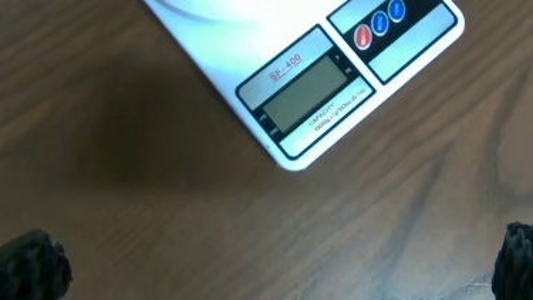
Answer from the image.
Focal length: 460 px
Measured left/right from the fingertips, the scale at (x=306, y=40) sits 1.4 cm to the right.
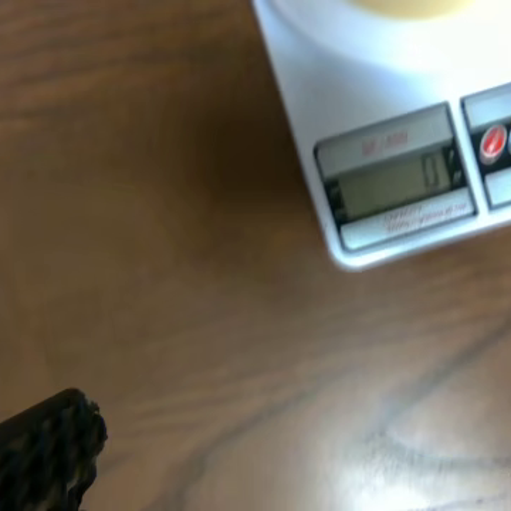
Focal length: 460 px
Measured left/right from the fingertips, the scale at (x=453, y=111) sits 6.4 cm to the right.
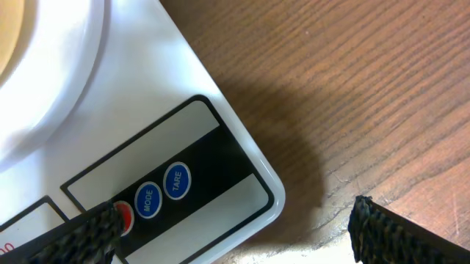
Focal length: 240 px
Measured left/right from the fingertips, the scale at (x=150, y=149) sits 3.3 cm to the left.
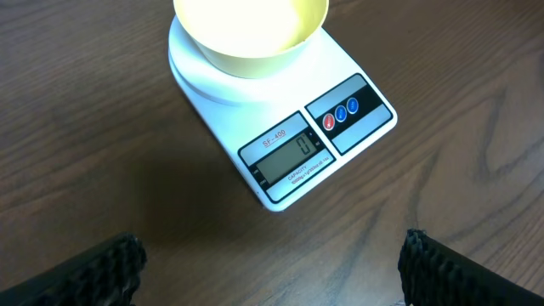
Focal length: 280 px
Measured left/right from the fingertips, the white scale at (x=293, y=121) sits 1.8 cm to the right.
